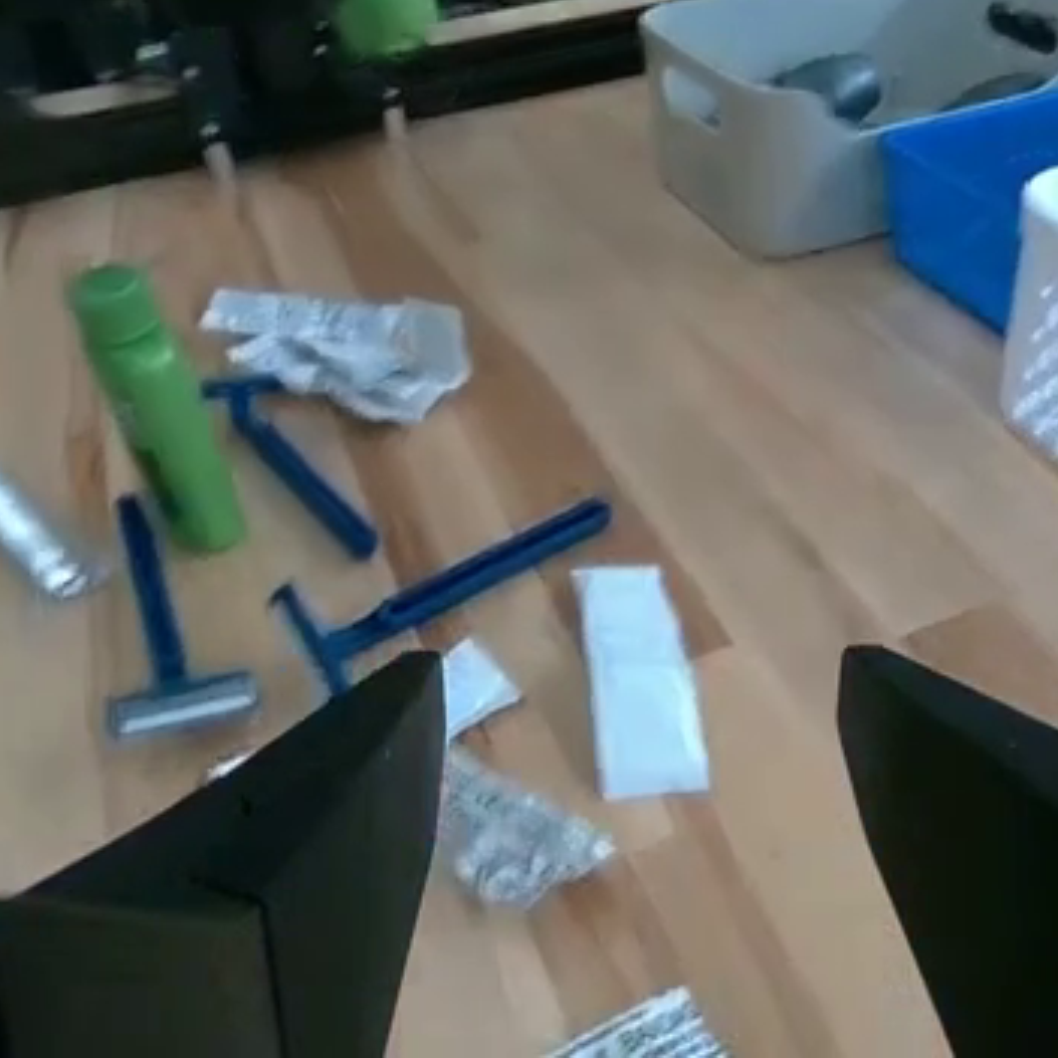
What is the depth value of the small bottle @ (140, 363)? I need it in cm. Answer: 29 cm.
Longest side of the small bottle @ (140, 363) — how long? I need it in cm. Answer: 10 cm.
